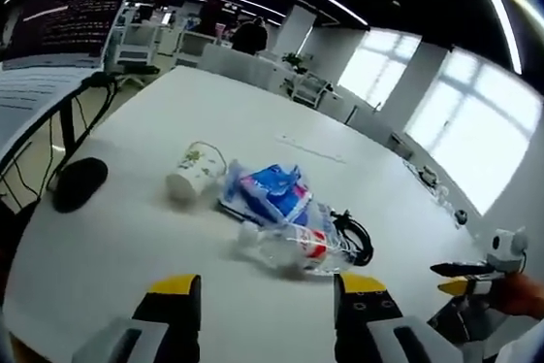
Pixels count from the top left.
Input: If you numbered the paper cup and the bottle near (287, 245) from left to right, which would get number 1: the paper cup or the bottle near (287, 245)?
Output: the paper cup
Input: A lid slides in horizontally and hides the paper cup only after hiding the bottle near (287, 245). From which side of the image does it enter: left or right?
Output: right
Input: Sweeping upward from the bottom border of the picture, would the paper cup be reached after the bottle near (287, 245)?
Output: yes
